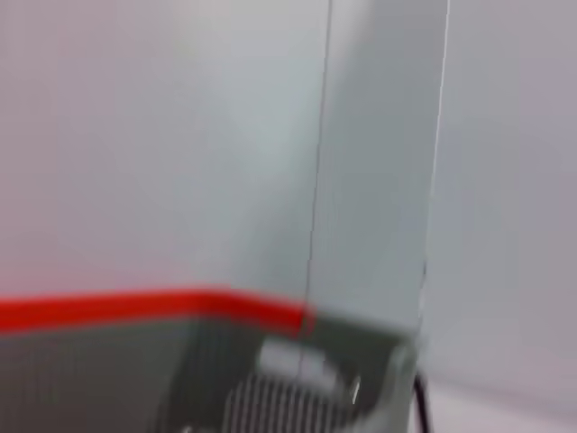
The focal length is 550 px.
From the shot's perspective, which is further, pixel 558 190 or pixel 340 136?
pixel 558 190

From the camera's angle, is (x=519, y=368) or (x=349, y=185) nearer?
(x=349, y=185)

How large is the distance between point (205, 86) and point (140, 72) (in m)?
0.077

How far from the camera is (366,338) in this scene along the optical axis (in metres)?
0.445

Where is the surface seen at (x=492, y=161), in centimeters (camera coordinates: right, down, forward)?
(36.1, -10.0, 95.0)

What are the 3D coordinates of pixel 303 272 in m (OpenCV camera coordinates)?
(0.027, 0.069, 0.714)

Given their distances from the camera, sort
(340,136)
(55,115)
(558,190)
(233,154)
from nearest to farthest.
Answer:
(55,115)
(233,154)
(340,136)
(558,190)

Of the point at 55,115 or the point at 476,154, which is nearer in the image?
the point at 55,115

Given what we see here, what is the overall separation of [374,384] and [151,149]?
0.291m

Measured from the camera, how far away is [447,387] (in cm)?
93.5

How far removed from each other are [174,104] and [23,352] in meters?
0.257

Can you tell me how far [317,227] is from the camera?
727 mm

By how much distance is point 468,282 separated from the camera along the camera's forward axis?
3.215ft

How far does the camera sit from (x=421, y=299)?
1008 millimetres

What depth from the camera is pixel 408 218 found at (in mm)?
917

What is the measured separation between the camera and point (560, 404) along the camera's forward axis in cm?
87.4

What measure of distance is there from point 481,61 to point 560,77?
0.129 meters

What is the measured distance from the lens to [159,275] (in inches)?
21.31

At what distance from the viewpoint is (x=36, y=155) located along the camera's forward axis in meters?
0.443

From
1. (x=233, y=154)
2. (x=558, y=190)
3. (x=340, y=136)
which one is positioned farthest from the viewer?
(x=558, y=190)

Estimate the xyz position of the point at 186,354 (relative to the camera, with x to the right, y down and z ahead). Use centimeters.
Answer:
(-9.3, 13.0, 53.3)

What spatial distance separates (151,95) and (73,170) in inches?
4.05

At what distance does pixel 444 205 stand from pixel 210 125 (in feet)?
1.881
